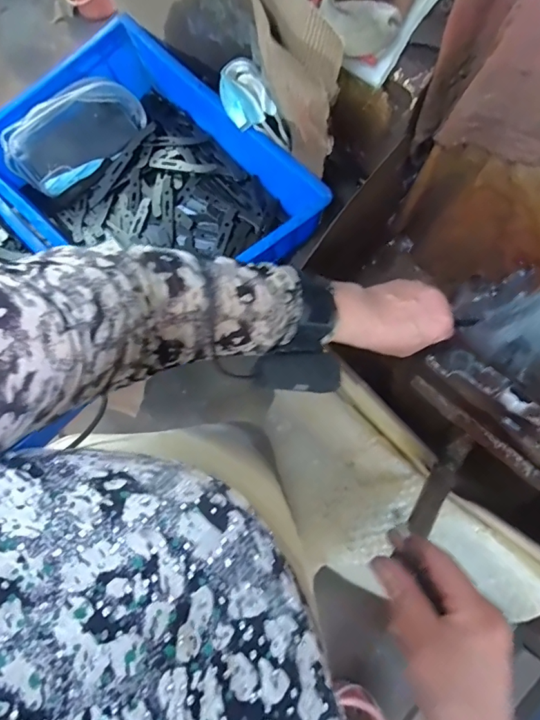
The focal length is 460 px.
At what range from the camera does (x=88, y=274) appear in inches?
9.60

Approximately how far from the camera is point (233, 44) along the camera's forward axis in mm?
531

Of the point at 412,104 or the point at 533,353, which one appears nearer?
the point at 412,104

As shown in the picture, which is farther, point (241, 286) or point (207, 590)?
point (241, 286)

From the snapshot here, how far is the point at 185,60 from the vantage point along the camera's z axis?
2.064ft

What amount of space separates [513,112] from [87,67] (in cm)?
57.9

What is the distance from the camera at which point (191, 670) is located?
0.548 ft

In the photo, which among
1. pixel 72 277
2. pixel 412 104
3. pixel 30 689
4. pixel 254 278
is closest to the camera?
pixel 30 689

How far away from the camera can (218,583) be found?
18.6 cm

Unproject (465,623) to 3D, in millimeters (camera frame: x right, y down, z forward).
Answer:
(119, 161, 285)

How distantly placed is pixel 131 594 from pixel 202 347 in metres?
0.178

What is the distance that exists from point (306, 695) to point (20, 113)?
73.7 cm

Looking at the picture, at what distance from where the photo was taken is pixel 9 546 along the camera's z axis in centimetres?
15.3

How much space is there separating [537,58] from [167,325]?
0.343 metres

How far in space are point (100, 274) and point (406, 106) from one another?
1.276 feet

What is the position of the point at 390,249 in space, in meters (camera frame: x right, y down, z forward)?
(0.173, -0.160, 0.649)

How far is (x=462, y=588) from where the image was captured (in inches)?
11.58

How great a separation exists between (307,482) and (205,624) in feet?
1.420

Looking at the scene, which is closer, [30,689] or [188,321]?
[30,689]

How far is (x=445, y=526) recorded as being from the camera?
0.514 meters

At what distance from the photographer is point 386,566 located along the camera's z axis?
32.2cm

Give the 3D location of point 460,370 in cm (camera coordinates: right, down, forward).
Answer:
(18.6, 0.9, 44.6)

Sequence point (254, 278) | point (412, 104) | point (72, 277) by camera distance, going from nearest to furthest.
point (72, 277) → point (254, 278) → point (412, 104)
